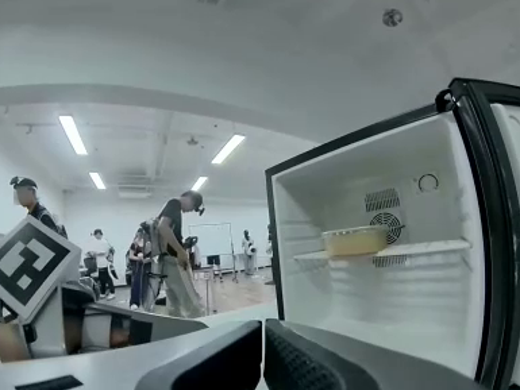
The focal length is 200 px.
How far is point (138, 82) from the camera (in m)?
1.086
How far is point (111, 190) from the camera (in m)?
4.271
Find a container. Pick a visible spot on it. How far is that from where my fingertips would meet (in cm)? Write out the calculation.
Where the fingertips would meet: pixel (252, 314), depth ≈ 10.7 cm
Container: pixel (357, 240), depth ≈ 33.4 cm
Forward = object depth - fingertip depth = 33.4 - 10.7 = 22.7 cm
Right of the fingertips ≈ 16.6 cm
Down from the fingertips ≈ -1.4 cm
Straight-line distance = √(forward² + right² + down²) = √(22.7² + 16.6² + (-1.4)²) = 28.2 cm
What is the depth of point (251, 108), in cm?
151.5
